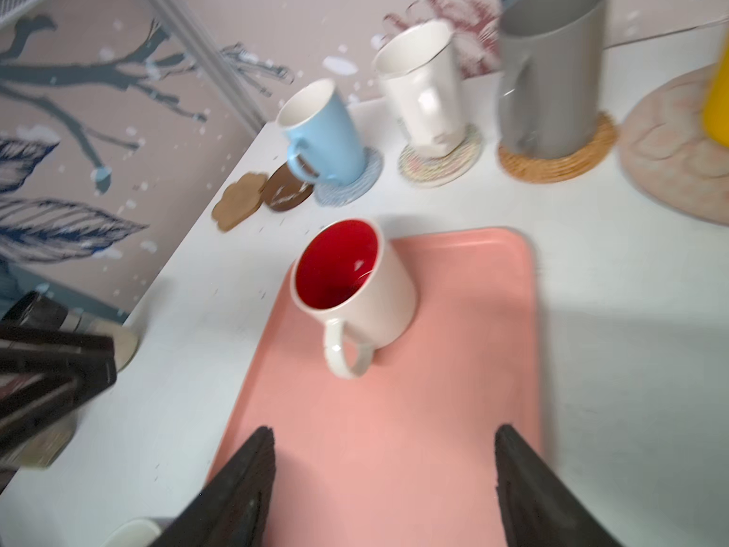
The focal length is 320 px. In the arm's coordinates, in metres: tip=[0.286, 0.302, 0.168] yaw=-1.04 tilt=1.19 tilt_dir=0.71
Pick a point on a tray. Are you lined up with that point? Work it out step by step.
Tray: at (383, 441)
Where the gripper would land if lowered vertically: (478, 490)
Error right in the picture: about -0.066 m
Error up in the picture: about 0.032 m
Picture right, in the arm's axes = (cos(yaw), sin(yaw)) = (cos(-1.04), sin(-1.04)) = (0.506, -0.862)
Picture up, in the arm's axes = (-sin(yaw), cos(yaw)) = (0.862, 0.506)
Move = error right * picture right + error up * picture up = -0.066 * (0.506, -0.862) + 0.032 * (0.862, 0.506) = (-0.006, 0.073) m
Target = tip + move = (0.286, 0.302) + (-0.006, 0.073) = (0.280, 0.375) m
Distance to move = sqrt((-0.006)^2 + 0.073^2) = 0.073 m
Lined up (within 0.02 m)? 0.073 >= 0.02, so no
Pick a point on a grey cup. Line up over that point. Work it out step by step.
Grey cup: at (566, 48)
Where the gripper would land if lowered vertically: (478, 490)
Error right in the picture: about 0.132 m
Error up in the picture: about 0.237 m
Picture right, in the arm's axes = (cos(yaw), sin(yaw)) = (cos(-1.04), sin(-1.04)) = (0.506, -0.862)
Picture up, in the arm's axes = (-sin(yaw), cos(yaw)) = (0.862, 0.506)
Move = error right * picture right + error up * picture up = 0.132 * (0.506, -0.862) + 0.237 * (0.862, 0.506) = (0.271, 0.006) m
Target = tip + move = (0.286, 0.302) + (0.271, 0.006) = (0.557, 0.308) m
Distance to move = sqrt(0.271^2 + 0.006^2) = 0.271 m
Lined up already (within 0.02 m)? 0.271 >= 0.02, so no
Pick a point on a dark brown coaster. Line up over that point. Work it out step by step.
Dark brown coaster: at (286, 192)
Where the gripper would land if lowered vertically: (478, 490)
Error right in the picture: about -0.218 m
Error up in the picture: about 0.361 m
Picture right, in the arm's axes = (cos(yaw), sin(yaw)) = (cos(-1.04), sin(-1.04)) = (0.506, -0.862)
Picture up, in the arm's axes = (-sin(yaw), cos(yaw)) = (0.862, 0.506)
Move = error right * picture right + error up * picture up = -0.218 * (0.506, -0.862) + 0.361 * (0.862, 0.506) = (0.201, 0.371) m
Target = tip + move = (0.286, 0.302) + (0.201, 0.371) = (0.487, 0.673) m
Distance to move = sqrt(0.201^2 + 0.371^2) = 0.422 m
Lined up already (within 0.02 m)? 0.422 >= 0.02, so no
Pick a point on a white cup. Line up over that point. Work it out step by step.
White cup: at (415, 70)
Where the gripper would land if lowered vertically: (478, 490)
Error right in the picture: about 0.022 m (measured in the arm's xy plane; from this camera angle, the point appears left of the landing spot)
Error up in the picture: about 0.286 m
Picture right, in the arm's axes = (cos(yaw), sin(yaw)) = (cos(-1.04), sin(-1.04)) = (0.506, -0.862)
Picture up, in the arm's axes = (-sin(yaw), cos(yaw)) = (0.862, 0.506)
Move = error right * picture right + error up * picture up = 0.022 * (0.506, -0.862) + 0.286 * (0.862, 0.506) = (0.258, 0.126) m
Target = tip + move = (0.286, 0.302) + (0.258, 0.126) = (0.544, 0.428) m
Distance to move = sqrt(0.258^2 + 0.126^2) = 0.287 m
Lined up already (within 0.02 m)? 0.287 >= 0.02, so no
